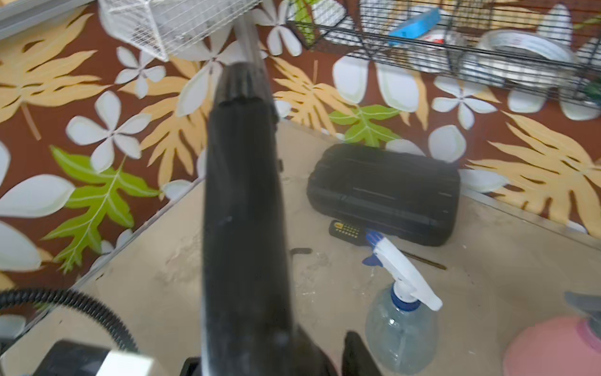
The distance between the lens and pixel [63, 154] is 54 centimetres.
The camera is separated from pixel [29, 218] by 53 centimetres.
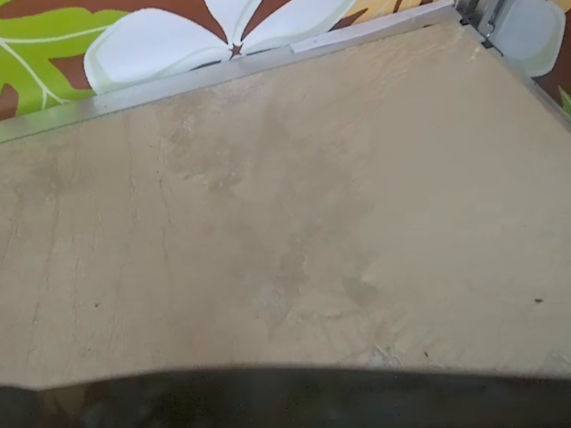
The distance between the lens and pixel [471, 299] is 28 centimetres.
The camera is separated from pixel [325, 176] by 31 centimetres.
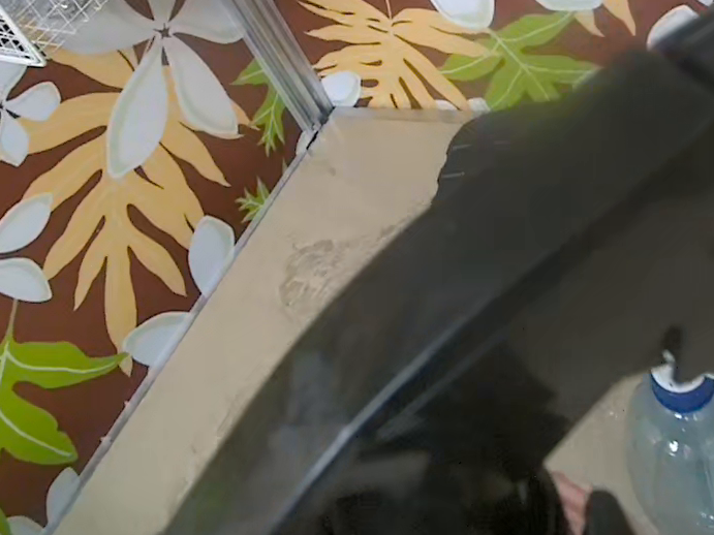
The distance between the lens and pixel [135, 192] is 75 centimetres.
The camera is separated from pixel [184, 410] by 69 centimetres.
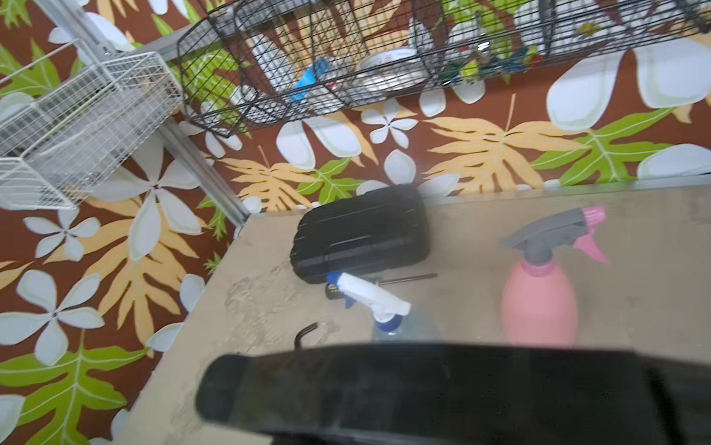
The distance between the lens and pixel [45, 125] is 54 centimetres.
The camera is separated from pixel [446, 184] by 63 centimetres.
